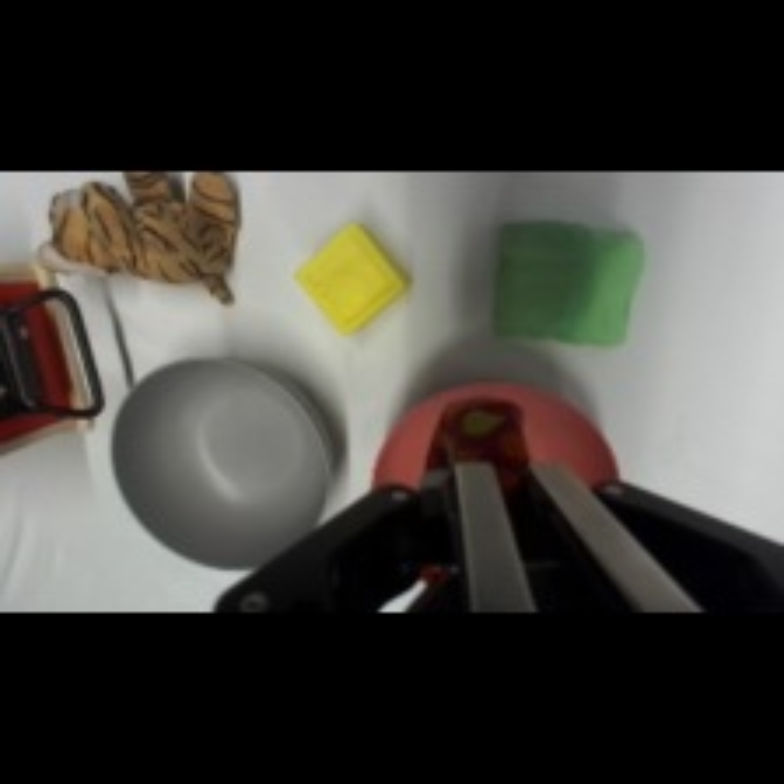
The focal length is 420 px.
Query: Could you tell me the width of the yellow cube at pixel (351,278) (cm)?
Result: 5.6
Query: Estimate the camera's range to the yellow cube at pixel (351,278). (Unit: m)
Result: 0.283
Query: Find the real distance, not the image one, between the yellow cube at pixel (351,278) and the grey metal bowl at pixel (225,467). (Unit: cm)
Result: 21.4
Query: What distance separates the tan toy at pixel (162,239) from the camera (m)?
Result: 0.263
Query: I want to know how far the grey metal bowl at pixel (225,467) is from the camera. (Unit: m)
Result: 0.383
